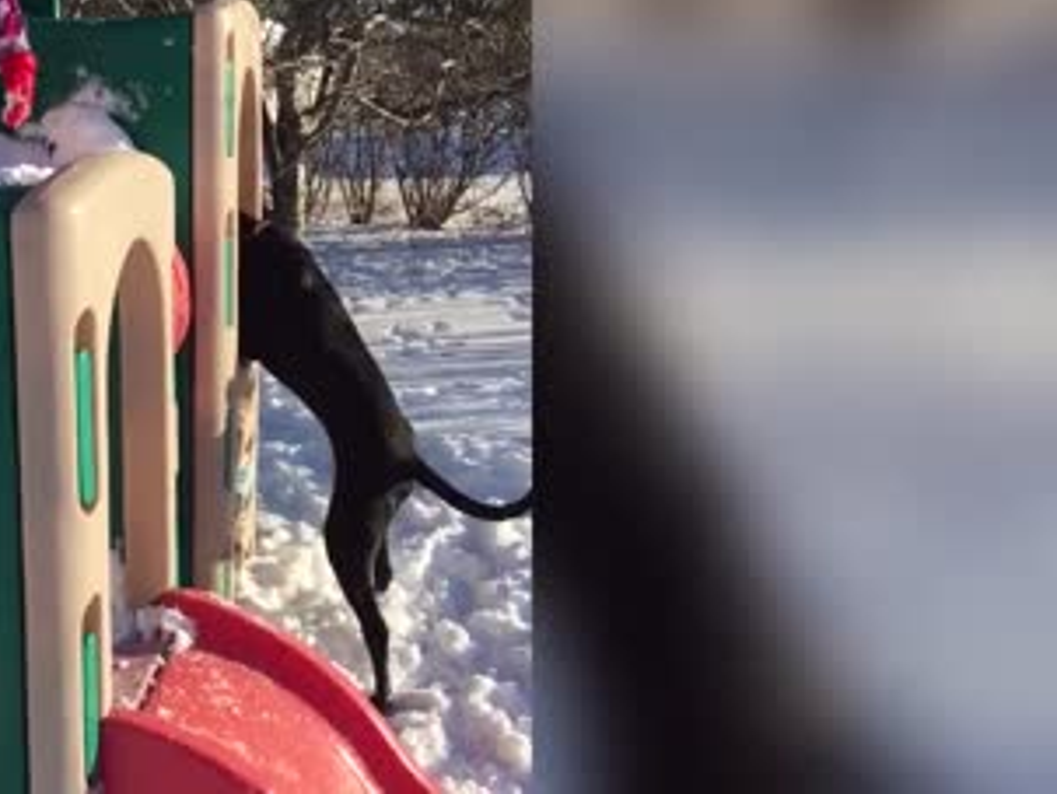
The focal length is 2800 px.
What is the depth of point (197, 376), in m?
5.360
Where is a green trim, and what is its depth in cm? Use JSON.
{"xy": [85, 431], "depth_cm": 387.3}
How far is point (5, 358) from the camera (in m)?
3.818
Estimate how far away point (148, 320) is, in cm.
441.9
